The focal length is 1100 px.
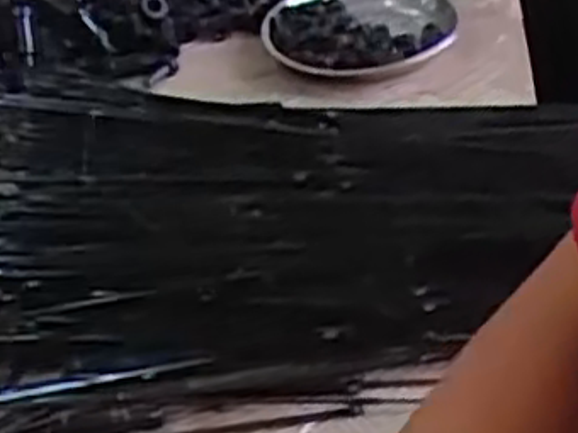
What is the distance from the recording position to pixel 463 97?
3.301 feet

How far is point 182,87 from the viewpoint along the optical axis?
106.4cm

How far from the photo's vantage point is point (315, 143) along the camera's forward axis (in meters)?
0.821

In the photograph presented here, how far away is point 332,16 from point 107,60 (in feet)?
0.750

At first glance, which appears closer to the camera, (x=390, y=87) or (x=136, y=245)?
(x=136, y=245)

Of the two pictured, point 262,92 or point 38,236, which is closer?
point 38,236

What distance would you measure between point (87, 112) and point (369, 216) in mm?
237

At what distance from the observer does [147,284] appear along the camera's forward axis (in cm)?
73.3

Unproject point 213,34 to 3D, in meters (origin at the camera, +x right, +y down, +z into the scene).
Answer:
(-0.079, -0.190, 1.146)

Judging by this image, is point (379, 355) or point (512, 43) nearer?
point (379, 355)

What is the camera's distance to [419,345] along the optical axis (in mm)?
710

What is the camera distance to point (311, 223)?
2.469ft

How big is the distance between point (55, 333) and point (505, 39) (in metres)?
0.585

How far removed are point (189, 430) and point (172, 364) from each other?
0.045 m

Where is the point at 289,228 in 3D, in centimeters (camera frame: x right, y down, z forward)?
(0.1, 0.8, 75.0)

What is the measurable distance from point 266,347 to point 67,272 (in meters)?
0.143

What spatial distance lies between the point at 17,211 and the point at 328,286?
220mm

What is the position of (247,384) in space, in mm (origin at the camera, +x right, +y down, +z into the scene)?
(-26, 107, 704)

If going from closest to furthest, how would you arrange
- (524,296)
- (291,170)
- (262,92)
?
(524,296)
(291,170)
(262,92)

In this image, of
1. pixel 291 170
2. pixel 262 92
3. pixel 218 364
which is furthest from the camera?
pixel 262 92

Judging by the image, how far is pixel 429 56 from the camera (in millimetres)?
1057

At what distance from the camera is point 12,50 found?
1099mm

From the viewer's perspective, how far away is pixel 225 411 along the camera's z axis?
69.4 centimetres
